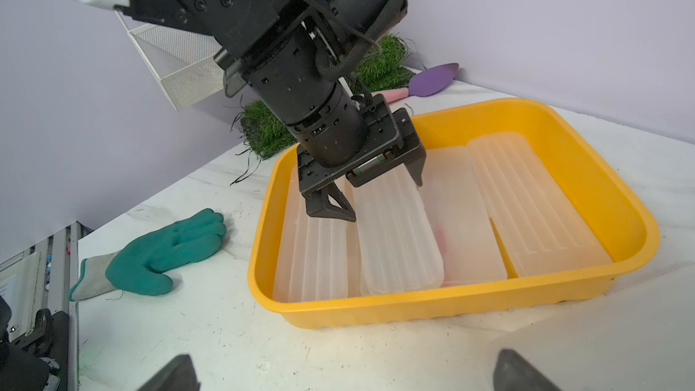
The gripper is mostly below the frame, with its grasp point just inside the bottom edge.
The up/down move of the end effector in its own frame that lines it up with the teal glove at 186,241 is 0.168 m down.
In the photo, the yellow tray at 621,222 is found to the right of the gripper.
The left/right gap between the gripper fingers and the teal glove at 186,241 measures 0.221 m to the left.
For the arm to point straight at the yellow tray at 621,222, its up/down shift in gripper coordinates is 0.057 m down.
